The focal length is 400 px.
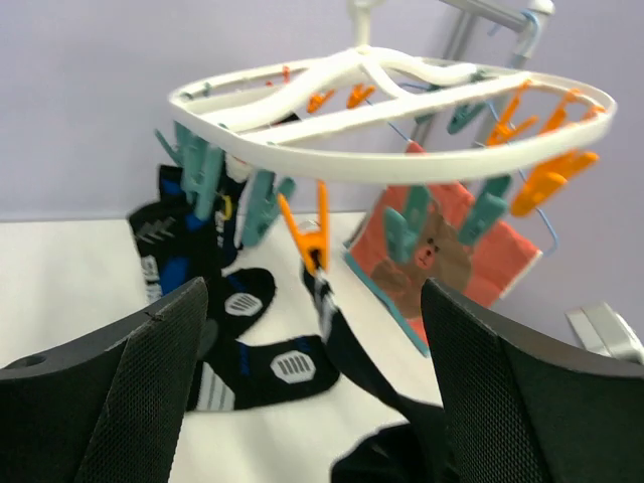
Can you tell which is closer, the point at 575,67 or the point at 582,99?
the point at 582,99

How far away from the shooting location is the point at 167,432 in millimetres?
109

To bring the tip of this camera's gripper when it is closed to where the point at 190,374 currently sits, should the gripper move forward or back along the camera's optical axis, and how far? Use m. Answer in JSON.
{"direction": "back", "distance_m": 0.021}

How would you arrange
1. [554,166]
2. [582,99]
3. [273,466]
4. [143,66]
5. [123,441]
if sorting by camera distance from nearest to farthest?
[123,441], [554,166], [582,99], [273,466], [143,66]

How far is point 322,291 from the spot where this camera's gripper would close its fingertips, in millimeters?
96

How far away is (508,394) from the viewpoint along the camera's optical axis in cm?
8.3

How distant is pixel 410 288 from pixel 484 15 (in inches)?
15.86

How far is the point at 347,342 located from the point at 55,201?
1.964 feet

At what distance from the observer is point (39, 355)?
0.264 ft

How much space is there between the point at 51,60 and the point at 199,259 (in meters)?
0.404

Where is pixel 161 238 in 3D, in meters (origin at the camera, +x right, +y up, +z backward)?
(-0.126, 0.004, -0.306)

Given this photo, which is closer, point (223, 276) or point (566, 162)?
point (566, 162)

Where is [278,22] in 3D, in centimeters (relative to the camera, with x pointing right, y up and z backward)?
(-7.2, 35.4, -62.9)

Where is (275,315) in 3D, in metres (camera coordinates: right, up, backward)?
(-0.069, -0.104, -0.576)

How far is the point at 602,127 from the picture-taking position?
0.897 ft

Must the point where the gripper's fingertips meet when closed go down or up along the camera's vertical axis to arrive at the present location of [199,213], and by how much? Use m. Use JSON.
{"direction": "up", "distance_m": 0.042}

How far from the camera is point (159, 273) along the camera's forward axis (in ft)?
1.031

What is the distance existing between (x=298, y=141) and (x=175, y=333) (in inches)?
7.57

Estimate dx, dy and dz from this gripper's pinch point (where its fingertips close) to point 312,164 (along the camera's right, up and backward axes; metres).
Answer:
(-0.003, 0.063, -0.076)

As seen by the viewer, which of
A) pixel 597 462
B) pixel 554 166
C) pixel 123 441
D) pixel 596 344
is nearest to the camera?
pixel 597 462

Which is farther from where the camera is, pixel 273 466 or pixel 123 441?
pixel 273 466

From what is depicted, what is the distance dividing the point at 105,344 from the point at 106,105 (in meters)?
0.609

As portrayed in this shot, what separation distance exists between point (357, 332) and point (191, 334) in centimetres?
48.3

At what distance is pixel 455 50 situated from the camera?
2.634 feet

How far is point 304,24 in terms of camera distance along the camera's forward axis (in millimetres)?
650

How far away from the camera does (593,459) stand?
0.062 metres

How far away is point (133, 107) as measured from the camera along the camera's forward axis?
0.598 m
